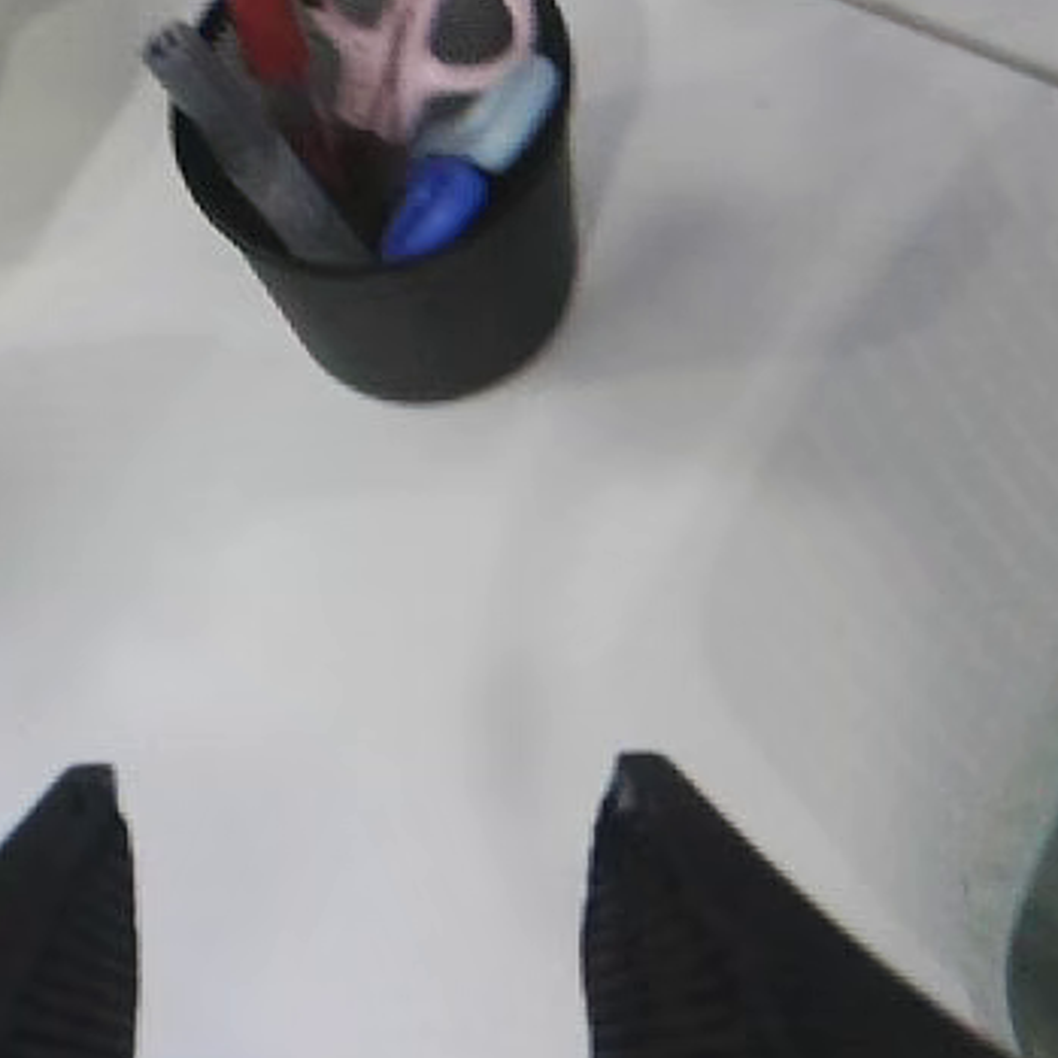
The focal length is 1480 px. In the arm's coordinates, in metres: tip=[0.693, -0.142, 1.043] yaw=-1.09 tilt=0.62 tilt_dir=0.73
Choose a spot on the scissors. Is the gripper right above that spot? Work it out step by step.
Scissors: at (435, 7)
Spot straight below the gripper: (514, 763)
Error right in the image: about -0.007 m
Error up in the image: about 0.155 m
Image right, in the arm's axes = (cos(yaw), sin(yaw)) = (cos(-1.09), sin(-1.09)) = (0.462, -0.887)
Image up, in the arm's axes = (-sin(yaw), cos(yaw)) = (0.887, 0.462)
Move = error right * image right + error up * image up = -0.007 * (0.462, -0.887) + 0.155 * (0.887, 0.462) = (0.134, 0.078) m
New position = tip + move = (0.693, -0.142) + (0.134, 0.078) = (0.827, -0.064) m
Distance to move = sqrt(0.134^2 + 0.078^2) = 0.155 m
Lined up (within 0.02 m)? 0.155 >= 0.02, so no
